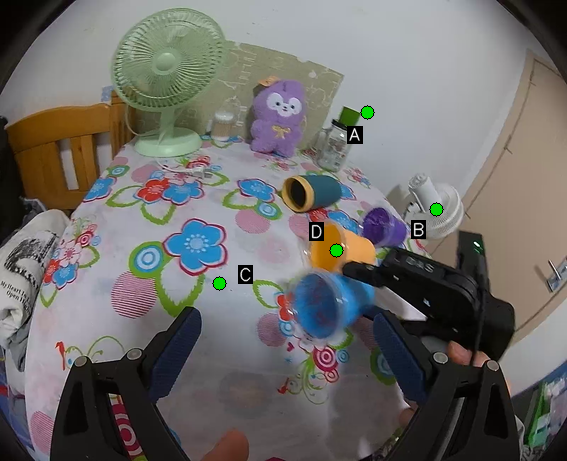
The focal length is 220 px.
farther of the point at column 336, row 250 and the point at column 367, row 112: the point at column 367, row 112
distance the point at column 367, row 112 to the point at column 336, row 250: 599 millimeters
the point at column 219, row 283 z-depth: 236 millimeters
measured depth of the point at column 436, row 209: 724 millimeters
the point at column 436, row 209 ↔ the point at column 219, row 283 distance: 867 millimeters
